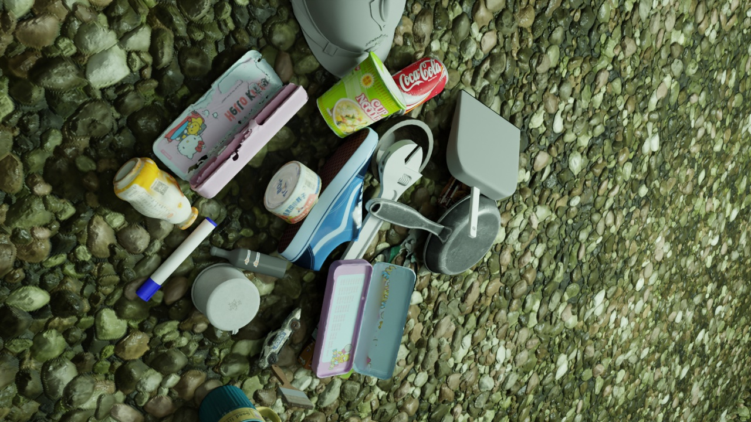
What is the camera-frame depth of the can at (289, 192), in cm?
79.7
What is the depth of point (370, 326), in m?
0.88
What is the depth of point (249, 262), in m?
0.79
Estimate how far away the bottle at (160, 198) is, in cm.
70.5
